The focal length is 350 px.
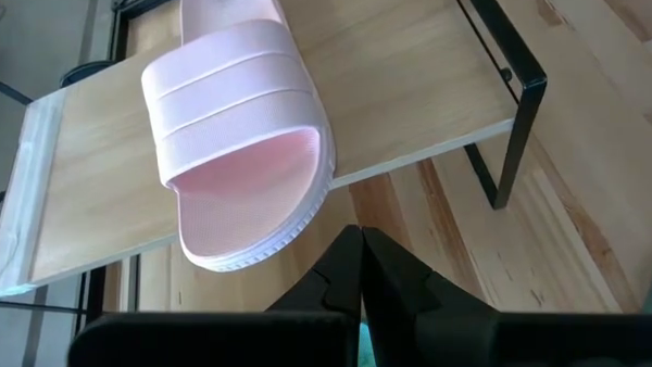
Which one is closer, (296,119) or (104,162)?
(296,119)

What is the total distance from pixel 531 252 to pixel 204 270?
12.83 inches

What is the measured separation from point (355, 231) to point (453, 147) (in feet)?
0.39

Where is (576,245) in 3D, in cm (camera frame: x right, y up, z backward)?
(20.6, -5.1, -28.2)

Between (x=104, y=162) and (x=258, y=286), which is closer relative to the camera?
(x=104, y=162)

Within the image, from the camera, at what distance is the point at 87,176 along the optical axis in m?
0.29

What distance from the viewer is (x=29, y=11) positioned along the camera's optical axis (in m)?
3.02

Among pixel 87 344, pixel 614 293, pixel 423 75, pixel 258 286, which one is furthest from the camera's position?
pixel 258 286

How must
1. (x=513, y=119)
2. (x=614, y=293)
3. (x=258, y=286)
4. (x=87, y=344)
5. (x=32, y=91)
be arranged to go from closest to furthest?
1. (x=87, y=344)
2. (x=513, y=119)
3. (x=614, y=293)
4. (x=258, y=286)
5. (x=32, y=91)

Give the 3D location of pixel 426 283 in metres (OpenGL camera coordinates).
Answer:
(0.019, -0.019, -0.067)

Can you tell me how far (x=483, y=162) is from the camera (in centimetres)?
33.1

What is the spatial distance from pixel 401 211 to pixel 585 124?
0.19 m

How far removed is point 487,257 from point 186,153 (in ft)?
0.84

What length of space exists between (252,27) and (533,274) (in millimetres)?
282

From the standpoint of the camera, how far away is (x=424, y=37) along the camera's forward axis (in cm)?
22.3

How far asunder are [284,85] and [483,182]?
0.715ft

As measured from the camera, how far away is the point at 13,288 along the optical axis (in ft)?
0.90

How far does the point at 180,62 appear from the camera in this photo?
0.672ft

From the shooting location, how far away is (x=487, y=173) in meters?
0.32

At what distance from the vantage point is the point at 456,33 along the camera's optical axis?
0.21 metres

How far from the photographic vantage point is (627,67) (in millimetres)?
323

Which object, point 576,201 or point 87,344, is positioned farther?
point 576,201

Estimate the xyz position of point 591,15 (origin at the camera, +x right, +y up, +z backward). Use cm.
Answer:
(27.7, 17.5, -35.5)
